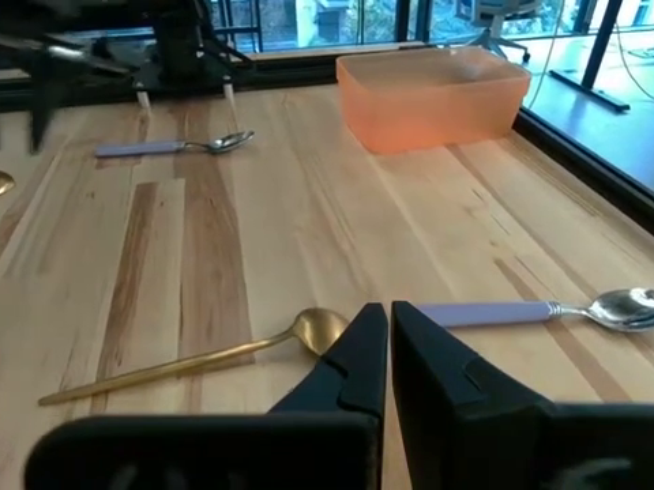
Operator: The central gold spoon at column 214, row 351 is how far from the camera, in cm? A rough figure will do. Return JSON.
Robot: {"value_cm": 26}
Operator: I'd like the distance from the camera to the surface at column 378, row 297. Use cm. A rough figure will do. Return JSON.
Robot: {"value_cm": 30}
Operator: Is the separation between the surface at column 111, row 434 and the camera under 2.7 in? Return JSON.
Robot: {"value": true}
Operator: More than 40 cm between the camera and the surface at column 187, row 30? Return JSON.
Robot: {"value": true}
